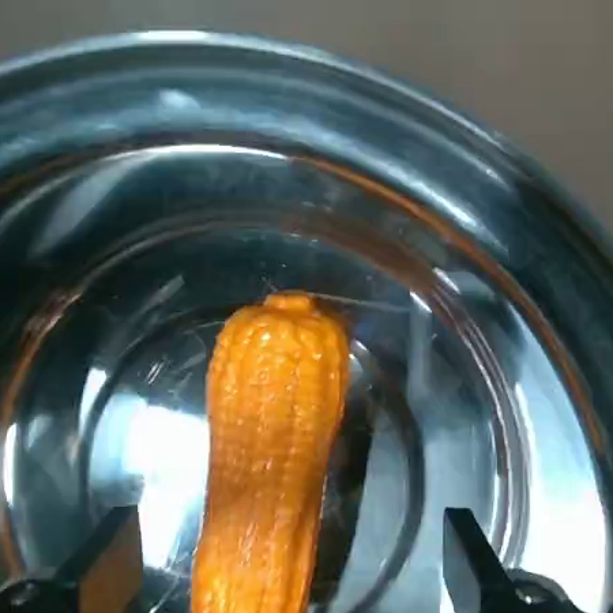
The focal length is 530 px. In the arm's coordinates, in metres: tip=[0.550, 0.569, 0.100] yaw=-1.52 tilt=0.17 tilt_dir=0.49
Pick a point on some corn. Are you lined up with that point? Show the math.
Corn: at (267, 451)
Spot straight below the gripper: (303, 495)
Gap right in the picture ≈ -0.012 m
Gap up in the picture ≈ 0.015 m
Picture right, in the arm's axes = (cos(yaw), sin(yaw)) = (cos(-1.52), sin(-1.52)) = (0.051, -0.999)
Picture up, in the arm's axes = (-sin(yaw), cos(yaw)) = (0.999, 0.051)
Move = gap right × picture right + gap up × picture up = -0.012 × (0.051, -0.999) + 0.015 × (0.999, 0.051) = (0.014, 0.013) m
Goal = tip + move = (0.550, 0.569) + (0.014, 0.013) = (0.564, 0.582) m
Distance to move = √(0.014² + 0.013²) = 0.019 m
Lined up (within 0.02 m)? 0.019 < 0.02, so yes
